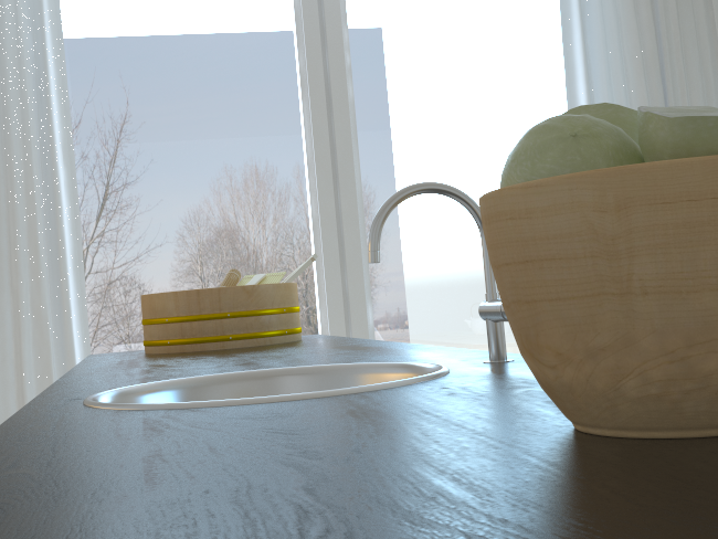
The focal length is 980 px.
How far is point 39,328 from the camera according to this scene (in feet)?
11.0

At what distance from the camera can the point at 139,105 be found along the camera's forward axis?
3660mm

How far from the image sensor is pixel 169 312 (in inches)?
85.6

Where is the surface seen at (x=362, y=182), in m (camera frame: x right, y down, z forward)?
(0.01, -0.34, 3.84)

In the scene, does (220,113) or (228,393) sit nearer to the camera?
(228,393)

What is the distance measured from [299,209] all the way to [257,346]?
5.47 feet

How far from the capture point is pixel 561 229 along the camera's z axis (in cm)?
51

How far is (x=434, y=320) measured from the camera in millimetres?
3878

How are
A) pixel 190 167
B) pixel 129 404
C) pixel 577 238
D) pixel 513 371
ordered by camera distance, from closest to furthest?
pixel 577 238 → pixel 129 404 → pixel 513 371 → pixel 190 167

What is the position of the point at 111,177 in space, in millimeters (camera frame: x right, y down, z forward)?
(-932, -346, 3624)

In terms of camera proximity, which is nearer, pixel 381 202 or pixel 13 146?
pixel 13 146

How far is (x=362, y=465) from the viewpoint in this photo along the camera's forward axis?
51 centimetres

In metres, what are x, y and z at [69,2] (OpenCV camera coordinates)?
(-1.09, -1.01, 3.62)

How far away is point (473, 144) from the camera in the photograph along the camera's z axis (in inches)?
155

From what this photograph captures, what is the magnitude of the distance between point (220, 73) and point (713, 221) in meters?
3.41

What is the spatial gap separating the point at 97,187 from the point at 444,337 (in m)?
1.46

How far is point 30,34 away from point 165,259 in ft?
3.11

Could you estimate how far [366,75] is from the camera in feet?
12.7

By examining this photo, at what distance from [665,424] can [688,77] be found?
3770 millimetres

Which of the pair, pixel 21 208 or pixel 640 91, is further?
pixel 640 91

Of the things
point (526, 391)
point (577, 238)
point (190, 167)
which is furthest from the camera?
point (190, 167)

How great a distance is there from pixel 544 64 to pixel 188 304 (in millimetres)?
2378

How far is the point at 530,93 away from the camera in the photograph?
401 cm
